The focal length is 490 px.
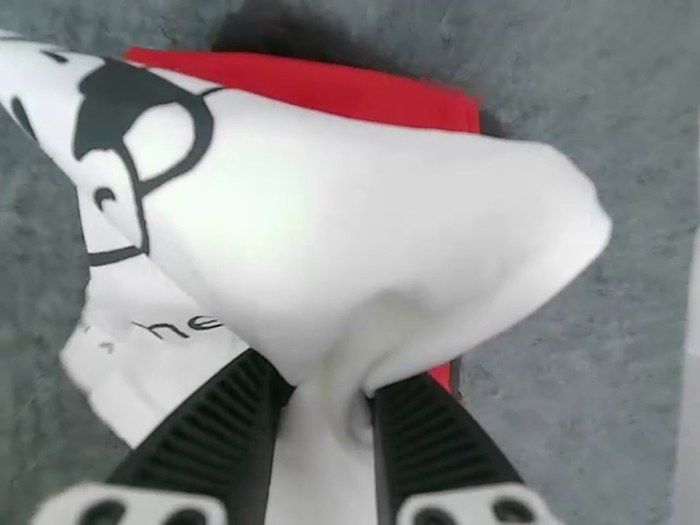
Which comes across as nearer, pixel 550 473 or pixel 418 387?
pixel 418 387

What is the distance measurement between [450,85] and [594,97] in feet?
0.34

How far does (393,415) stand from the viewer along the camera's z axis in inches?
4.03

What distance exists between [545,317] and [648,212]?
107 millimetres

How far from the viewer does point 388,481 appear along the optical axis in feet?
0.28

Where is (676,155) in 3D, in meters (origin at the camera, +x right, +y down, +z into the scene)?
(0.219, -0.074, 0.342)

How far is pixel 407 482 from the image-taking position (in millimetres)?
84

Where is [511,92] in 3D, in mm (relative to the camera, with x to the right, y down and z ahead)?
(89, -101, 292)

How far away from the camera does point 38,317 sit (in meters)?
0.22

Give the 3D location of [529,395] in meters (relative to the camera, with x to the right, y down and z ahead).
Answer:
(0.107, 0.084, 0.313)

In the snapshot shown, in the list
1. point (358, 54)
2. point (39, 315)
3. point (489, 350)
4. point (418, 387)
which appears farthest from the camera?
point (489, 350)

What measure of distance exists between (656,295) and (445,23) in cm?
23.3

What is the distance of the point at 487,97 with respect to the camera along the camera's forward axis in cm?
28.6

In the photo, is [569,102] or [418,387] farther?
[569,102]

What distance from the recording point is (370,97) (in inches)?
7.74

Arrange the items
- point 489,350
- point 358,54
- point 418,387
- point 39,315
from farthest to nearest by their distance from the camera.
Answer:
point 489,350
point 358,54
point 39,315
point 418,387

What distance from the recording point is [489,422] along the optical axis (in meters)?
0.30

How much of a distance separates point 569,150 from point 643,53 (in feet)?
0.29

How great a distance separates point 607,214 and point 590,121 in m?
0.06

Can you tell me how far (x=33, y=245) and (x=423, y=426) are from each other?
0.20m

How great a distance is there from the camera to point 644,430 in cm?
35.1

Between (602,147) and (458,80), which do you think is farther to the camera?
(602,147)

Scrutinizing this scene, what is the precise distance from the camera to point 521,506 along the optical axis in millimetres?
74
